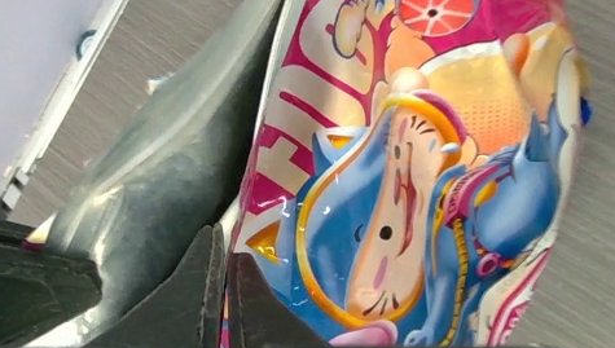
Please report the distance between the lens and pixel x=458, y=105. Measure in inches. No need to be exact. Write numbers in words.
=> Seven inches
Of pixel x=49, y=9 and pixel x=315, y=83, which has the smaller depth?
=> Pixel x=315, y=83
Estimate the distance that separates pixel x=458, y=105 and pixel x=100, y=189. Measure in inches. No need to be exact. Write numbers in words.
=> Four inches
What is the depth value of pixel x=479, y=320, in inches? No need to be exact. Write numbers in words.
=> Ten inches
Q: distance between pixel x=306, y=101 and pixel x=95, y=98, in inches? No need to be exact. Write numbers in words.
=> Sixteen inches
